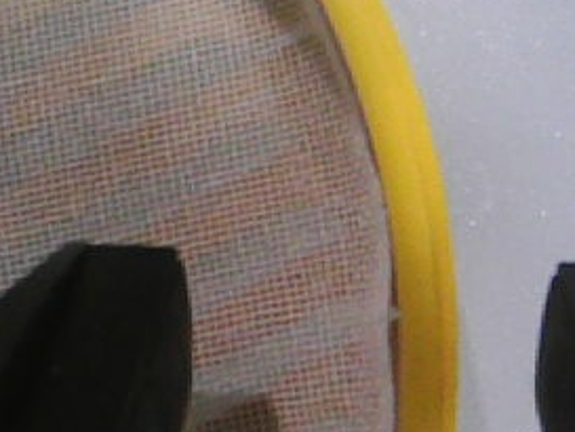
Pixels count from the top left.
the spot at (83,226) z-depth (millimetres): 177
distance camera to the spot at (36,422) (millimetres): 90
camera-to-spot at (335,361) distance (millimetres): 166
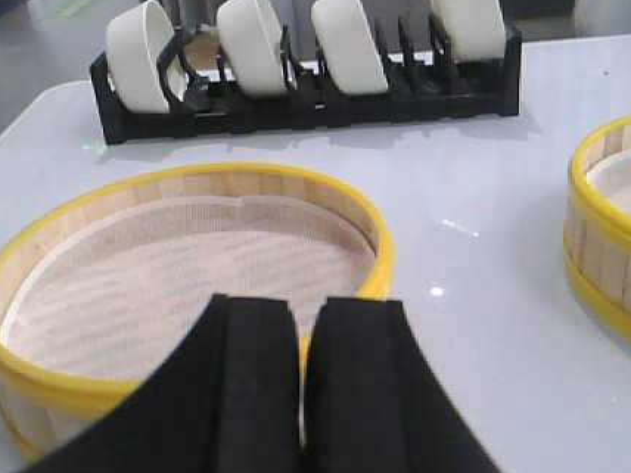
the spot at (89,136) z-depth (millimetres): 731
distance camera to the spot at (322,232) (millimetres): 469
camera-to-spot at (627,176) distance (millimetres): 492
